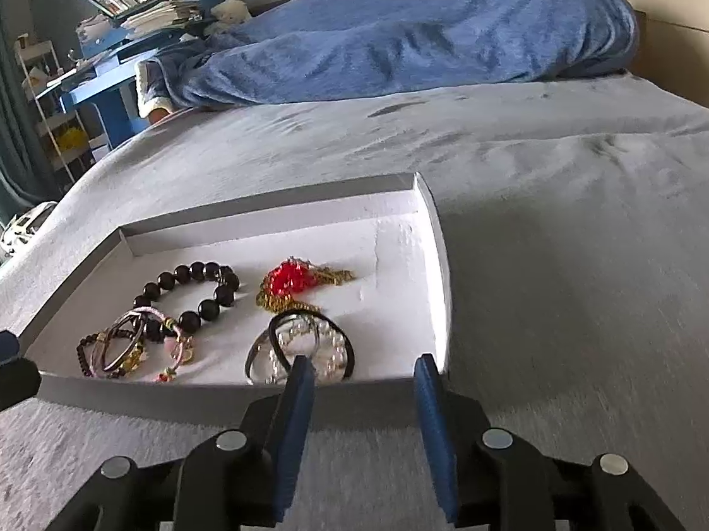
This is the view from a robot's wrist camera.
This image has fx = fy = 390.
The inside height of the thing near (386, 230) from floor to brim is 3.3 cm.
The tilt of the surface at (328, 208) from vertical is 10 deg.
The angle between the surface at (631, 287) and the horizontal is 0 deg.
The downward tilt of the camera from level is 34 deg.
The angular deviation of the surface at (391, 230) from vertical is 88 deg.
